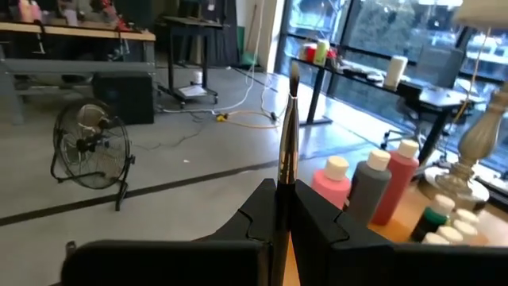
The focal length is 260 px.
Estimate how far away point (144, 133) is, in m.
2.422
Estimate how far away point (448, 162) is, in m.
0.670
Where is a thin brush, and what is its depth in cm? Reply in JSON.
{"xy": [288, 155], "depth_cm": 9.3}
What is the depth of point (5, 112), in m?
2.429
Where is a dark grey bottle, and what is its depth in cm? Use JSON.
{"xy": [373, 175], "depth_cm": 36.5}
